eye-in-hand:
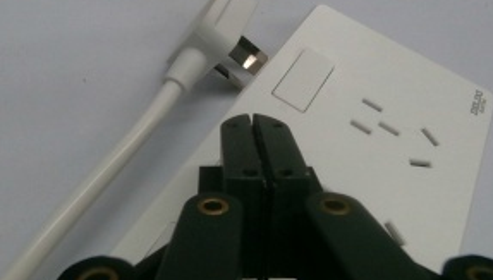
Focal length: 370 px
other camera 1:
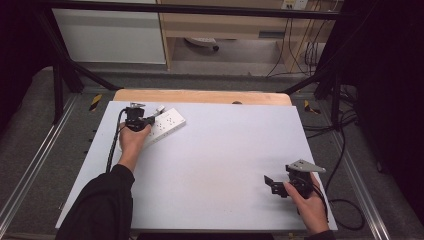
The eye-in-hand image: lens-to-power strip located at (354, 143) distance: 13.4 centimetres.
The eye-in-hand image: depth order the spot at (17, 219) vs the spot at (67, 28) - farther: The spot at (67, 28).
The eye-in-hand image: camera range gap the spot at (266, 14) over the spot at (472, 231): 4.4 centimetres.
